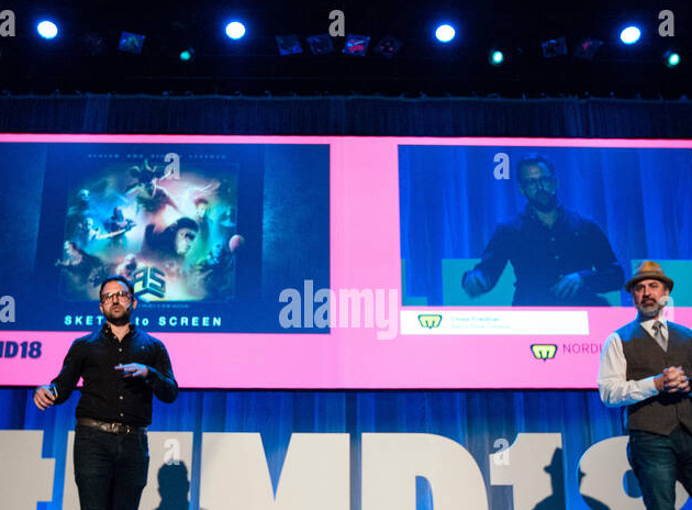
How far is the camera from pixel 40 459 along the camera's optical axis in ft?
16.4

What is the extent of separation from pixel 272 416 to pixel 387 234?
1.64 m

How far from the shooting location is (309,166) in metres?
5.86

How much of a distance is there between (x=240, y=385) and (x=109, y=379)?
2040mm

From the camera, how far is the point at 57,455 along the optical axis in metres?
5.17

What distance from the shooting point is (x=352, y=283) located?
5.42 meters

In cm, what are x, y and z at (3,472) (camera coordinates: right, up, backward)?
(-242, -153, -492)

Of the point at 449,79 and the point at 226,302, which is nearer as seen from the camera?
the point at 226,302

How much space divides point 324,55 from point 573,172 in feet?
7.19

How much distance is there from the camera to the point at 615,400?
320 centimetres

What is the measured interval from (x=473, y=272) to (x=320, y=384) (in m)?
1.47

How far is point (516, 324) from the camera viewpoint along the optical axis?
17.4 feet

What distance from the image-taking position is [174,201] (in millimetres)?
5685

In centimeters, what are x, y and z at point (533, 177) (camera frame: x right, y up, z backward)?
(149, 59, -592)

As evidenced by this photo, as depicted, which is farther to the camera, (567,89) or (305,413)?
(567,89)

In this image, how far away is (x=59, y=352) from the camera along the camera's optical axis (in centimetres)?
514

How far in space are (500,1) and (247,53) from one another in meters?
1.98

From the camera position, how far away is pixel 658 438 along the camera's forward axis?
3119 millimetres

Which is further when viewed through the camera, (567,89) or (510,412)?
(567,89)

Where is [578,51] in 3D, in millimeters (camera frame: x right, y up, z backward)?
(1832, 1577, -6031)

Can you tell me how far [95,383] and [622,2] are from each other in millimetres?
4655
